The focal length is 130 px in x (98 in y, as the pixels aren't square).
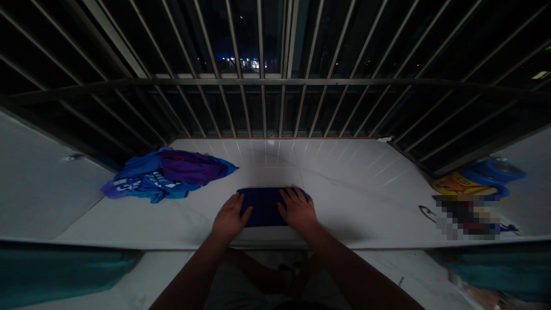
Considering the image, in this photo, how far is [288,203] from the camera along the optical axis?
0.477 meters

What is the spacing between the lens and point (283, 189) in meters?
0.538

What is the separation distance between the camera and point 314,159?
1.047 m

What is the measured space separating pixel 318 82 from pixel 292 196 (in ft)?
2.168

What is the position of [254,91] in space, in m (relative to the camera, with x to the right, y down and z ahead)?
(-0.095, -0.446, 0.755)

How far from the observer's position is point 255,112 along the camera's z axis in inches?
35.37

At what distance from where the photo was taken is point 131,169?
56.8 centimetres

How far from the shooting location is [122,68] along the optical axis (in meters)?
0.548

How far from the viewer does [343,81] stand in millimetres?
612

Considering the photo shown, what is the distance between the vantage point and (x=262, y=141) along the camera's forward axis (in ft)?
3.155

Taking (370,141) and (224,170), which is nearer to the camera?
(224,170)

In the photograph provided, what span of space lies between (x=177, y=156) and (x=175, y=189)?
190 mm

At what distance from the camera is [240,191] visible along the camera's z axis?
21.96 inches

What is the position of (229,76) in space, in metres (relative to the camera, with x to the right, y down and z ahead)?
(-0.193, -0.460, 0.621)

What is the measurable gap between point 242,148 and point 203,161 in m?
0.413

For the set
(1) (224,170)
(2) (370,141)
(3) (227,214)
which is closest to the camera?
(3) (227,214)

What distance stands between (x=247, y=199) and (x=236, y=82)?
672mm

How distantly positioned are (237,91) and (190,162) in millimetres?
549

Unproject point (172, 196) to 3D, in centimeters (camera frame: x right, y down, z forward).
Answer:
(-40.7, 24.9, 54.9)

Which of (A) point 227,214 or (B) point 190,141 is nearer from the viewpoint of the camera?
(A) point 227,214

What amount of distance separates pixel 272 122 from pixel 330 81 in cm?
43.2

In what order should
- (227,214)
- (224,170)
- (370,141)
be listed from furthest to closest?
(370,141), (224,170), (227,214)

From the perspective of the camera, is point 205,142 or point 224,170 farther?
point 205,142
